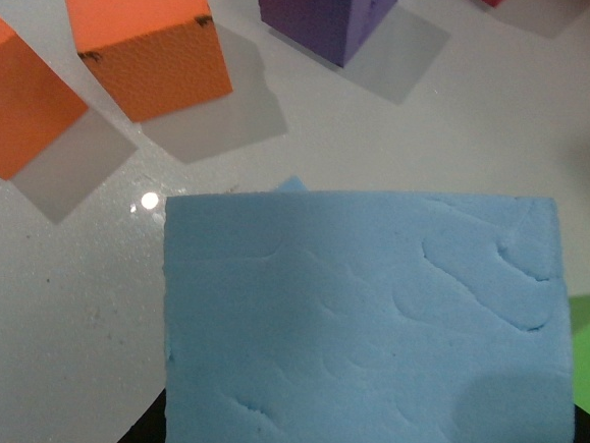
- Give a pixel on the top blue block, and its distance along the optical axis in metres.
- (361, 326), 0.059 metres
